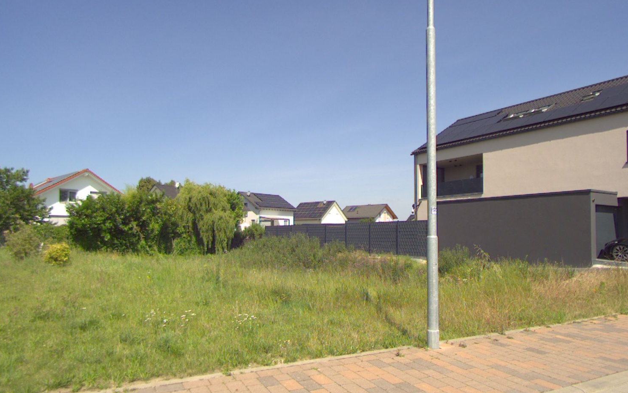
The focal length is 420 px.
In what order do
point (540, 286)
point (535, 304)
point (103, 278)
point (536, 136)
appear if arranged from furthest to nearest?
point (536, 136) → point (103, 278) → point (540, 286) → point (535, 304)

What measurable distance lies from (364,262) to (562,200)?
1004 cm

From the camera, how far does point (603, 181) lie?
768 inches

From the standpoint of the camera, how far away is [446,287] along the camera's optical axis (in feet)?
25.4

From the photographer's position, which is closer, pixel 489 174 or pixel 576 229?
pixel 576 229

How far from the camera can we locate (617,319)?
6.71 m

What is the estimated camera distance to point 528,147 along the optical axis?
2235 centimetres

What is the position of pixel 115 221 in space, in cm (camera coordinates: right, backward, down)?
(-1670, -3460, 204)

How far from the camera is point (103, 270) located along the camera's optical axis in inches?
411

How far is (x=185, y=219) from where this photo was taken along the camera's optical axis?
133 feet

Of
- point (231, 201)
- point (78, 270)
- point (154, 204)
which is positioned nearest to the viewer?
point (78, 270)

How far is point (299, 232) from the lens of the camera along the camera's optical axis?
3166cm

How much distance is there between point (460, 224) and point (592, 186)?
599 cm

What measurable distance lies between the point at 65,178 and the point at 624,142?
48.4 m

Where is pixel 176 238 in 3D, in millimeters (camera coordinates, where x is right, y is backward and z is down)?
(-13036, -39110, 3873)

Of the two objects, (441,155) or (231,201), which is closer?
(441,155)

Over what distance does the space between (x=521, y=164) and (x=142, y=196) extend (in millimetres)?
30451

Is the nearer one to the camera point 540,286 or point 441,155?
point 540,286

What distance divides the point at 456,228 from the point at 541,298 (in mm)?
15440

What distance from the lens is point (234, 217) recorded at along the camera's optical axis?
135 feet

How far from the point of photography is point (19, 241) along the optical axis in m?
15.4

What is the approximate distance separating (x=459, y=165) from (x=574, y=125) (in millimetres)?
8847

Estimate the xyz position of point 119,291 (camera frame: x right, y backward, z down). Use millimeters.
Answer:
(-3567, -7456, 1669)
